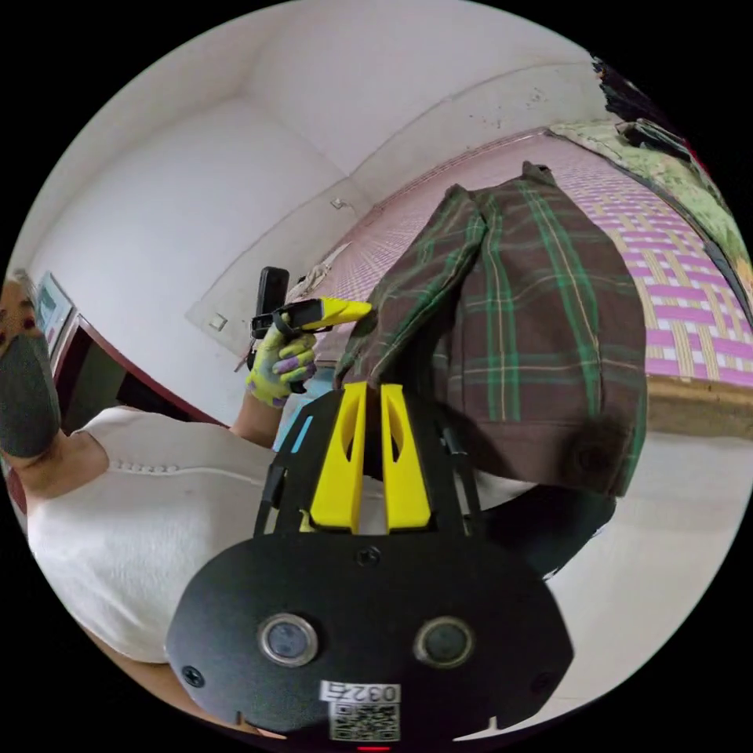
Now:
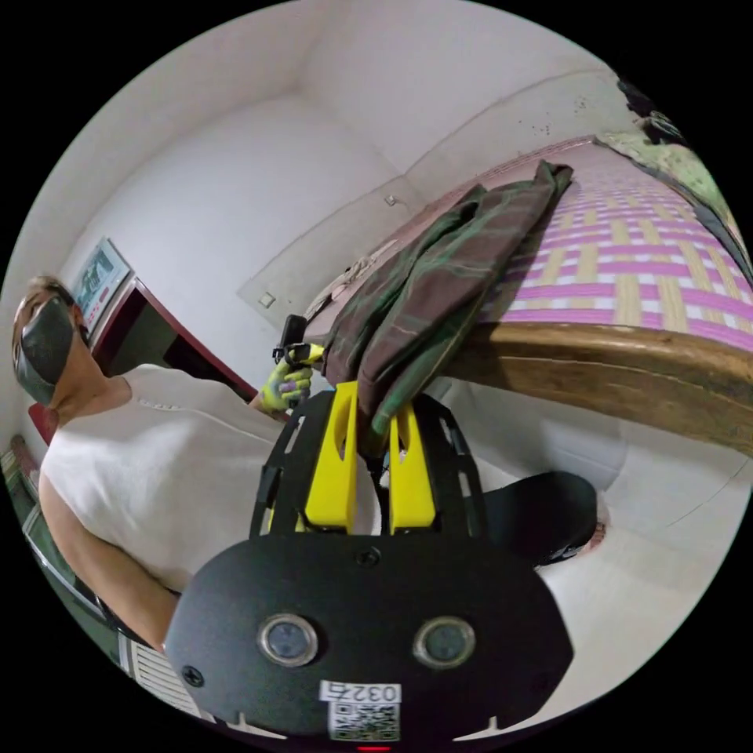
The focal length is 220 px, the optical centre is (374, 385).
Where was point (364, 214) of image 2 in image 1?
[312, 220]
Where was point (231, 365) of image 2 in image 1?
[187, 397]
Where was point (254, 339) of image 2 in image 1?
[209, 366]
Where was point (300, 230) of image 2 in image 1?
[246, 242]
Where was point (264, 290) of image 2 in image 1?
[214, 311]
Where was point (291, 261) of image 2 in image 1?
[240, 276]
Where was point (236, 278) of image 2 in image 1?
[183, 300]
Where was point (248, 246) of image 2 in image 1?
[193, 264]
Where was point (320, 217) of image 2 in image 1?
[267, 226]
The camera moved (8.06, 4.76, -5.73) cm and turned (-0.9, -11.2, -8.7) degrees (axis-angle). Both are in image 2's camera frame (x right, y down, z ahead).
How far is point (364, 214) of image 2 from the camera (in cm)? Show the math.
Same point in image 1: (312, 220)
Lens distortion: too large to triangulate
Estimated depth ≈ 158.4 cm
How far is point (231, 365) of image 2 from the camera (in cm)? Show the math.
Same point in image 1: (187, 397)
Lens distortion: too large to triangulate
Estimated depth ≈ 144.3 cm
